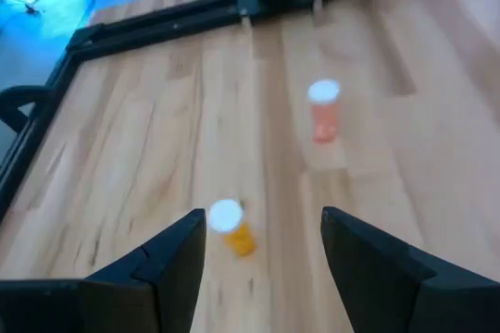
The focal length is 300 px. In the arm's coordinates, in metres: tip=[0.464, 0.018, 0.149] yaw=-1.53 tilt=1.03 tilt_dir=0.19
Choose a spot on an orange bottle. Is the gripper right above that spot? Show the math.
Orange bottle: at (232, 227)
Spot straight below the gripper: (299, 315)
Offset right in the picture ~ -0.036 m
Offset up in the picture ~ 0.048 m
Picture right, in the arm's axes = (cos(yaw), sin(yaw)) = (cos(-1.53), sin(-1.53)) = (0.041, -0.999)
Picture up, in the arm's axes = (-sin(yaw), cos(yaw)) = (0.999, 0.041)
Move = offset right * picture right + offset up * picture up = -0.036 * (0.041, -0.999) + 0.048 * (0.999, 0.041) = (0.046, 0.038) m
Goal = tip + move = (0.464, 0.018) + (0.046, 0.038) = (0.510, 0.056) m
Length of the move = sqrt(0.046**2 + 0.038**2) = 0.060 m
Lined up (within 0.02 m)? 0.060 >= 0.02, so no
